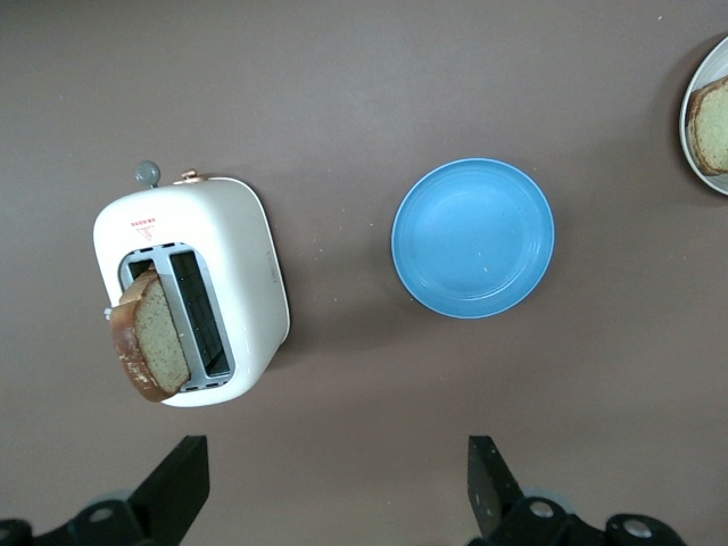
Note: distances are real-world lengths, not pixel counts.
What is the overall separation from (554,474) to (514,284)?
307 mm

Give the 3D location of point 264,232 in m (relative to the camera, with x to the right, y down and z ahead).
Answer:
(-0.124, -0.054, 0.529)

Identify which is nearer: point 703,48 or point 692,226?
point 703,48

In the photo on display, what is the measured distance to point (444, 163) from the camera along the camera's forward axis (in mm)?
537

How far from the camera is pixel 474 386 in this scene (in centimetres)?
61.2

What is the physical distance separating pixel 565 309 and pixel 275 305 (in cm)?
37.5

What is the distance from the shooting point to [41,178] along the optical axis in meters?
0.555

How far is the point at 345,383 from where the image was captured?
0.617 metres

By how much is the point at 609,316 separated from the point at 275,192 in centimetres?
46.4

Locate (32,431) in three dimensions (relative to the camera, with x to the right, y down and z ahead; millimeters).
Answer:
(-500, 230, 652)

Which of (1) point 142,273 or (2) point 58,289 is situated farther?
(2) point 58,289

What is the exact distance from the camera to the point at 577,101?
515mm

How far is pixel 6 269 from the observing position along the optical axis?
58.8 cm

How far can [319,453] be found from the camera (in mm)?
647

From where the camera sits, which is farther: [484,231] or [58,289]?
[58,289]

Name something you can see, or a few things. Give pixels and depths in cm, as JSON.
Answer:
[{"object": "white toaster", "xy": [245, 251], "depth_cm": 45.2}, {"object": "blue plate", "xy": [472, 238], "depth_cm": 55.2}]

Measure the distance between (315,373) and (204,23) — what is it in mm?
457

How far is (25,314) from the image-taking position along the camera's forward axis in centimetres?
60.4
